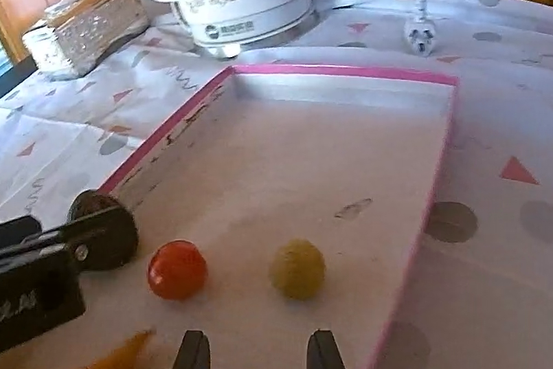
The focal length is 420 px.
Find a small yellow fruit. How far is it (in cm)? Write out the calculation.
Position in the image: (299, 263)
Edge pixels: (276, 252), (320, 287)
Size in pixels = sqrt((320 - 276)**2 + (287 - 252)**2) = 56 px
Real size ~ 2.5 cm
Distance = focal length * real size / size in pixels = 420 * 2.5 / 56 = 18.8 cm
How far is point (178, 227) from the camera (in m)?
0.251
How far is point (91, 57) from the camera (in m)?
0.555
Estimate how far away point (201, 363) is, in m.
0.102
